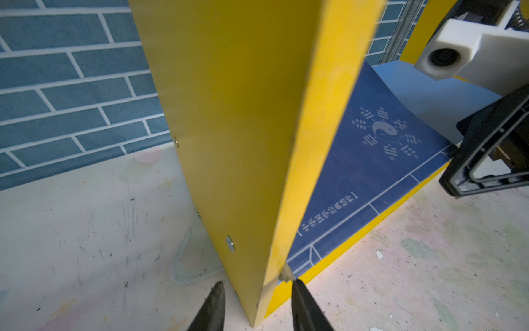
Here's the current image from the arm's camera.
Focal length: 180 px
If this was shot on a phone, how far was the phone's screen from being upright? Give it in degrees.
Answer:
43
